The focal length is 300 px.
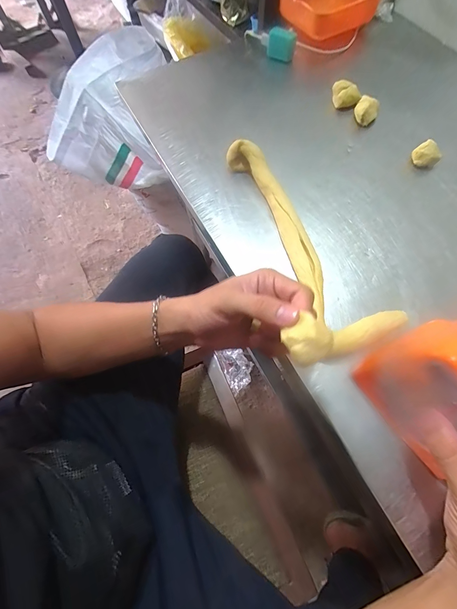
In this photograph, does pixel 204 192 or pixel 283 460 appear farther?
pixel 283 460

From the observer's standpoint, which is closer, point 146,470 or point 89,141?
point 146,470

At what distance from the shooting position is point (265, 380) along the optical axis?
108.4 centimetres

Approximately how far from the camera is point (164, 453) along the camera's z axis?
0.439 meters

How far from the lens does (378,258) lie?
38.7cm

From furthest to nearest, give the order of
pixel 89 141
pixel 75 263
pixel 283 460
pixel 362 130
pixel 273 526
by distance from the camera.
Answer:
pixel 75 263 → pixel 283 460 → pixel 89 141 → pixel 273 526 → pixel 362 130

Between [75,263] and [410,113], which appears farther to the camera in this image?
[75,263]

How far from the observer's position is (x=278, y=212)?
0.401 metres

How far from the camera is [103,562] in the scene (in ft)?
1.087

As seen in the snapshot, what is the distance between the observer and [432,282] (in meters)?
0.371

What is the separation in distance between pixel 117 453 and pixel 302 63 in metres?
0.729

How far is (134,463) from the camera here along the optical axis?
42.7 cm

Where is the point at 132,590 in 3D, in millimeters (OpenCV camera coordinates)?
(-115, 342, 357)

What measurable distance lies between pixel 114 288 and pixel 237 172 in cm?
28.4

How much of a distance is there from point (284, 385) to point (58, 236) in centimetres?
114.3

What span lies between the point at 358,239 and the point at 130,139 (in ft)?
1.914

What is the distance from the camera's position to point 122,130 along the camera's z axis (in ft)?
2.229

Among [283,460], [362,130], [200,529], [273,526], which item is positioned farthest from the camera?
[283,460]

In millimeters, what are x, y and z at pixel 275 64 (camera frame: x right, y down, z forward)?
(88, -446, 556)

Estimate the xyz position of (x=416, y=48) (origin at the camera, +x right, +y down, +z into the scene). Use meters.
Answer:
(0.365, -0.497, 0.581)

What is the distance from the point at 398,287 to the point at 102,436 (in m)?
0.445

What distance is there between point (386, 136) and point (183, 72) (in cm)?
36.1

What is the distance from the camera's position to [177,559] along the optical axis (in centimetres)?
38.7
